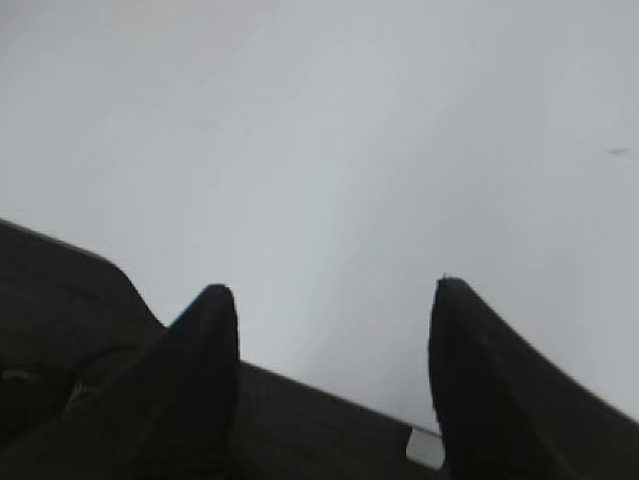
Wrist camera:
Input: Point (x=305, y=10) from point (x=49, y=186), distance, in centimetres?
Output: I get 18.9 centimetres.
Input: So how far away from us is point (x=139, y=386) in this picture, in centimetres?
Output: 8.3 centimetres, roughly.
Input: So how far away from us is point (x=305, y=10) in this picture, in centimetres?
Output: I'd estimate 37.9 centimetres.
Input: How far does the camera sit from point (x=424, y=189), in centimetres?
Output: Maybe 34.6 centimetres.
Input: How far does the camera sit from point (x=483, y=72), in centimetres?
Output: Approximately 36.5 centimetres.
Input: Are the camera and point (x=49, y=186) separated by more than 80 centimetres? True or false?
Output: false
